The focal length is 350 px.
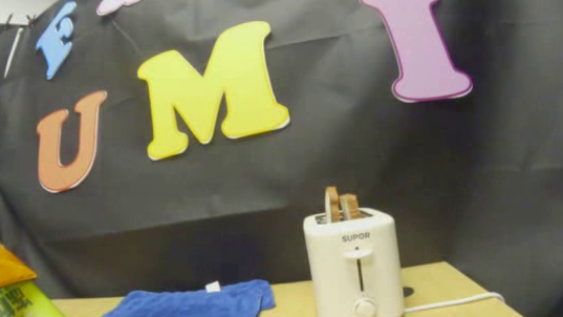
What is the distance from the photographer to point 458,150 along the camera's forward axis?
2.159 ft

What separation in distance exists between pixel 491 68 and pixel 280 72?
1.521 feet

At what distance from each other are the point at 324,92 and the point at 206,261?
1.698 ft

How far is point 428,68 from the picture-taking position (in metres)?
0.672

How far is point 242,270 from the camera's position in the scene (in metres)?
0.752

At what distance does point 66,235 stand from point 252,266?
25.30 inches

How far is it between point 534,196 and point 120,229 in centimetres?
101.5

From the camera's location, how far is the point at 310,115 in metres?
0.742

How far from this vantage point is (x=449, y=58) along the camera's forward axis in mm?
662

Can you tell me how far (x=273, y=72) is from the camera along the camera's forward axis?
78.8cm

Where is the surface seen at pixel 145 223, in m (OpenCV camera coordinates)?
(-0.351, 0.169, 0.829)

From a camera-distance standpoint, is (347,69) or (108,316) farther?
(347,69)

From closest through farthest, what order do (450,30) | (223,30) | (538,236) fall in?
(538,236) < (450,30) < (223,30)

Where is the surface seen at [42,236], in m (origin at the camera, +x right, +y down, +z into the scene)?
(-0.833, 0.228, 0.969)

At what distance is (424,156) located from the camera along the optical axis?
0.676 m

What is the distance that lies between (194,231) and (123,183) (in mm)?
276

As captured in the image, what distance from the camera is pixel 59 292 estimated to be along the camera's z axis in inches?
36.58

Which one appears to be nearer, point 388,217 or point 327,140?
point 388,217

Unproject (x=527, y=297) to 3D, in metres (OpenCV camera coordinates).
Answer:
(0.552, 0.290, 0.562)

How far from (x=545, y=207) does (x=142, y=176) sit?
37.96 inches

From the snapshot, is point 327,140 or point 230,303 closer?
point 230,303

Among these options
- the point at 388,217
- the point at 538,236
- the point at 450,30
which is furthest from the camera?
the point at 450,30

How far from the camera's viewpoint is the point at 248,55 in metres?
0.816
